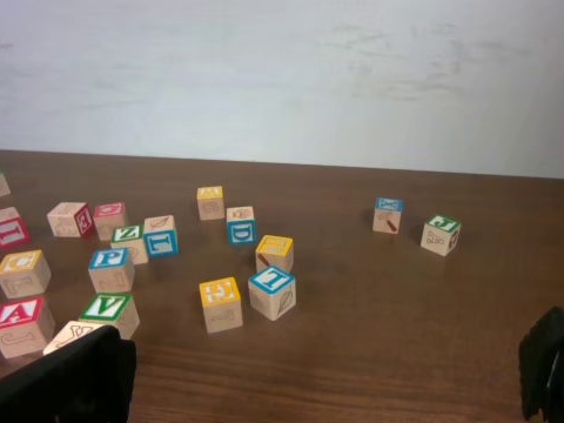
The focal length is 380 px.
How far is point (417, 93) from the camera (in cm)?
57.0
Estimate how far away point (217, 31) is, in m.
0.554
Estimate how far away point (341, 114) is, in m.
0.597
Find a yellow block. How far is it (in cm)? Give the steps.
Pixel: (217, 291)
Edge pixels: (201, 296), (236, 288)
Size in the image = sqrt((236 - 201)**2 + (296 - 288)**2) = 36 px
Physical size ~ 2.8 cm
Distance from the camera = focal length * physical size / size in the image = 380 * 2.8 / 36 = 29.6 cm
